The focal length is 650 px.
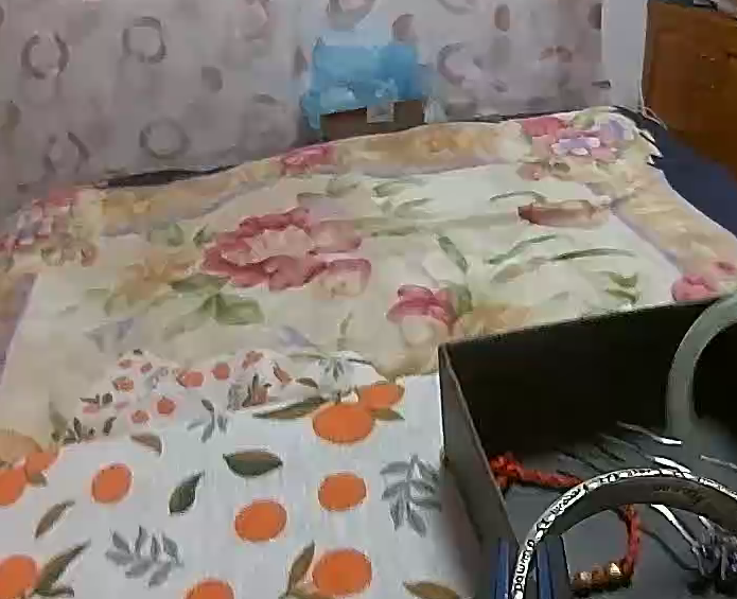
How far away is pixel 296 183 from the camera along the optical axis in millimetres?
1251

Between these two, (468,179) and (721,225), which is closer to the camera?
(721,225)

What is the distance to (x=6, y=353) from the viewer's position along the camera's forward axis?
0.83 m

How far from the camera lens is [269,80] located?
6.338ft

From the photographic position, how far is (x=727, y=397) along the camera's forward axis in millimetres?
242

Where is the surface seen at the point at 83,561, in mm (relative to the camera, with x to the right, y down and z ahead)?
(-124, 101, 238)

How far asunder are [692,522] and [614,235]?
0.83 metres

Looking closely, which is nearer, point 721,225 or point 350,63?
point 721,225

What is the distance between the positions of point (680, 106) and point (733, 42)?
1.167 feet

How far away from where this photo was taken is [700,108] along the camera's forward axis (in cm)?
181.6

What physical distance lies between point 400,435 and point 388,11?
187.7 centimetres

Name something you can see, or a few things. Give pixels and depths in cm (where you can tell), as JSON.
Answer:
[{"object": "bed", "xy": [122, 585], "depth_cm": 22.7}, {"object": "red cord bracelet", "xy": [514, 474]}]

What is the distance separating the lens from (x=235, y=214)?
3.880 feet

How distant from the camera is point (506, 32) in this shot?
1929mm

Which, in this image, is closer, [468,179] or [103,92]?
[468,179]

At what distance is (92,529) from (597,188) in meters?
1.08

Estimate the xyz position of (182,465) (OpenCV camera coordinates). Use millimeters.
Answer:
(-84, 69, 273)

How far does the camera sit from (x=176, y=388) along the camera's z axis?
71.7 centimetres
